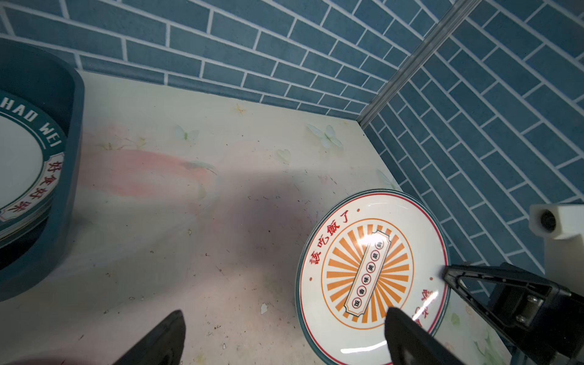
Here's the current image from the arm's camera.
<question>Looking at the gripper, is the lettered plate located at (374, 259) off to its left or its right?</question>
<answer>Right</answer>
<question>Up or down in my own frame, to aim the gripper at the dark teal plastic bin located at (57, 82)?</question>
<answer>Up</answer>
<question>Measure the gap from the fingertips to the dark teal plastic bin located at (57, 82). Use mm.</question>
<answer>343 mm</answer>
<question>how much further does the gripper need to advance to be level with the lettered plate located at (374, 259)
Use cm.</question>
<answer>9.8 cm</answer>
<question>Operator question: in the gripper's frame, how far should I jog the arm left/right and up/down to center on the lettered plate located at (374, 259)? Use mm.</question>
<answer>94 mm right, 56 mm down</answer>
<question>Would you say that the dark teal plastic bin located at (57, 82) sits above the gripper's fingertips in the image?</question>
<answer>Yes</answer>
